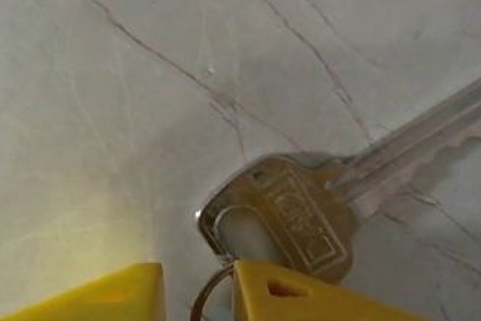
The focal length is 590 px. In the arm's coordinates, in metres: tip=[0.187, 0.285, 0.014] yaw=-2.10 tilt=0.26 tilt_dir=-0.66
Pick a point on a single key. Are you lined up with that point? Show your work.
Single key: pixel (315, 199)
Where the gripper would land: (197, 282)
Gap right in the image ≈ 0.019 m
Gap up in the image ≈ 0.016 m
Image right, in the arm's axes = (cos(yaw), sin(yaw)) = (cos(-2.10), sin(-2.10)) = (-0.505, -0.863)
Image up, in the arm's axes = (-sin(yaw), cos(yaw)) = (0.863, -0.505)
Move = gap right × image right + gap up × image up = 0.019 × (-0.505, -0.863) + 0.016 × (0.863, -0.505) = (0.004, -0.024) m
Target = tip + move = (0.187, 0.285) + (0.004, -0.024) = (0.191, 0.261) m
Length of the move = √(0.004² + (-0.024)²) = 0.024 m
Lined up (within 0.02 m)? 0.024 ≥ 0.02, so no
